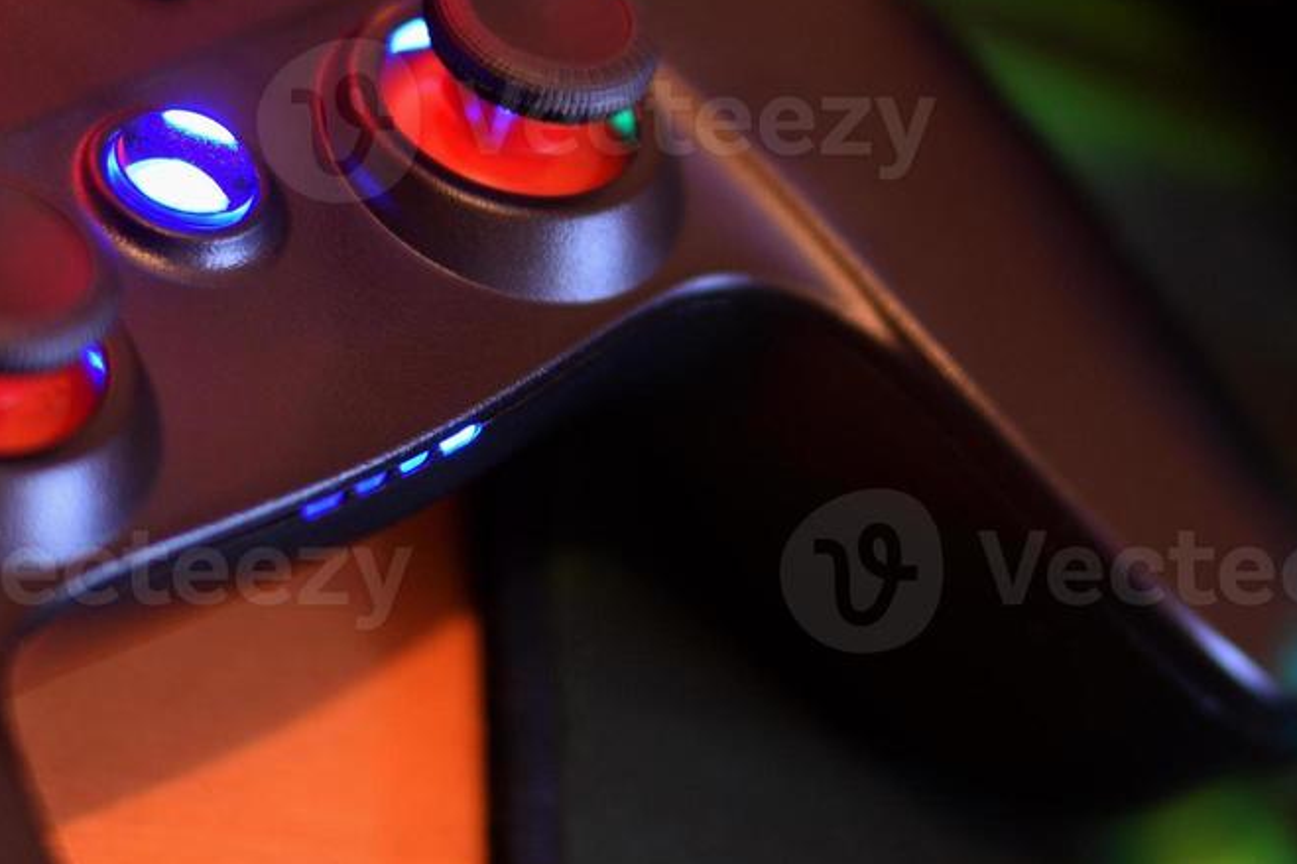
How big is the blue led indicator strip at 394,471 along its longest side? Probably 1.5 centimeters.
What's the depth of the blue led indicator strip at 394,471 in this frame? Approximately 23.8 centimeters.
